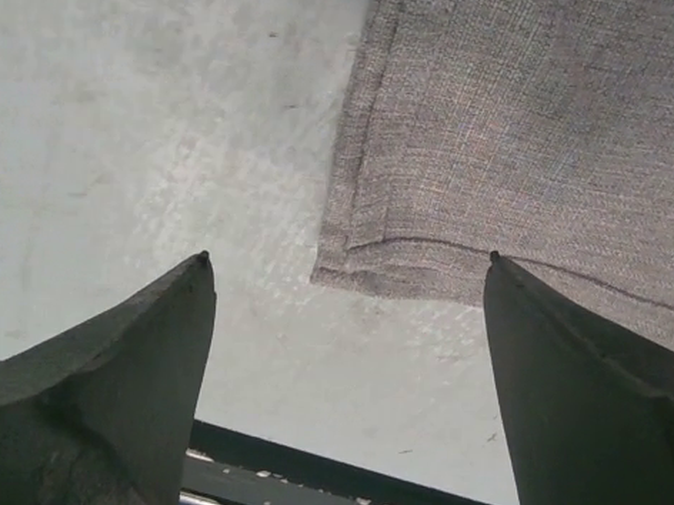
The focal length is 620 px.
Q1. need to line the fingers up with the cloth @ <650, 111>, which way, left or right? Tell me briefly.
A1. Should be right.

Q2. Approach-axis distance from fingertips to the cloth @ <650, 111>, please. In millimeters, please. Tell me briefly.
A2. 30 mm forward.

